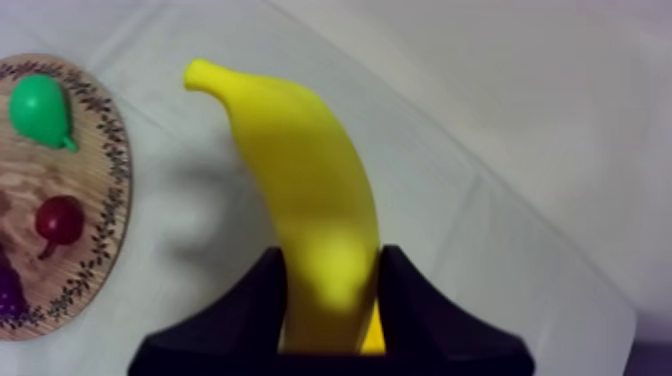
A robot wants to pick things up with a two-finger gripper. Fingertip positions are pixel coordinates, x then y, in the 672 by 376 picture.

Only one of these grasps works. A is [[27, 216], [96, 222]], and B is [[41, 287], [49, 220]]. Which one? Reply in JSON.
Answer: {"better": "A", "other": "finger_hits_object"}

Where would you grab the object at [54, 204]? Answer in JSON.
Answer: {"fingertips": [[56, 254], [68, 187]]}

